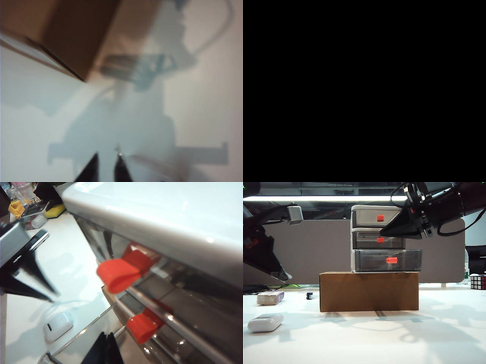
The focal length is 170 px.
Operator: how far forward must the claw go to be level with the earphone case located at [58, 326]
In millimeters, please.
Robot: Close to 185 millimetres.
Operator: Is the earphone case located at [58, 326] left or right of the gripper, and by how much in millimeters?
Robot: Just about 131 millimetres to the left.
